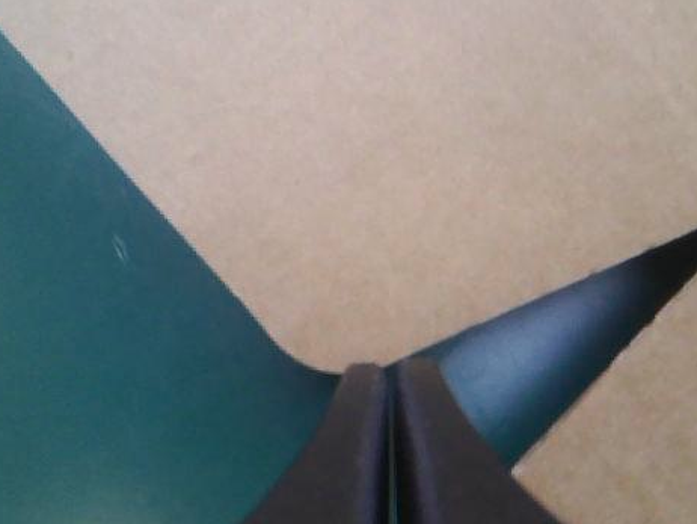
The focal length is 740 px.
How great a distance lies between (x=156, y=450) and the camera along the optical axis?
7.89 inches

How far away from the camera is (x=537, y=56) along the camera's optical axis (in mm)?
208

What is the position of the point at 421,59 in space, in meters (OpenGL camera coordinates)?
(0.021, 0.058, -0.211)

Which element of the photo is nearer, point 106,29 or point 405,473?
point 405,473

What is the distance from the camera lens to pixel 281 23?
0.710ft

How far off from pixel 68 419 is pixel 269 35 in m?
0.119

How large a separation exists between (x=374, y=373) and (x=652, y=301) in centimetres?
11.5

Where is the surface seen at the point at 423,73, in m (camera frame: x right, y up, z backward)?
(0.021, 0.054, -0.210)

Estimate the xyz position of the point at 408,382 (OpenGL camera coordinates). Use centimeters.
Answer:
(0.9, -1.7, -10.7)

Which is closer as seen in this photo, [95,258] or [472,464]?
[472,464]

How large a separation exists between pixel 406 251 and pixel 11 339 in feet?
0.358

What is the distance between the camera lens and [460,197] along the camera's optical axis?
0.204 metres

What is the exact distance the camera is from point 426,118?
209mm

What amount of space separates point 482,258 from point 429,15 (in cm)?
7.3

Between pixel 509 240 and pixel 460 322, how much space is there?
26mm

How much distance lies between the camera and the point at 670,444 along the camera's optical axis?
0.616 feet

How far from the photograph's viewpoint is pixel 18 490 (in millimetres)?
202

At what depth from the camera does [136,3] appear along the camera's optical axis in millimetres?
222

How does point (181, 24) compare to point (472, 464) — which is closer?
point (472, 464)

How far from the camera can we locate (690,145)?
0.201 meters

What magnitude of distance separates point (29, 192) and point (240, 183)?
0.060 m
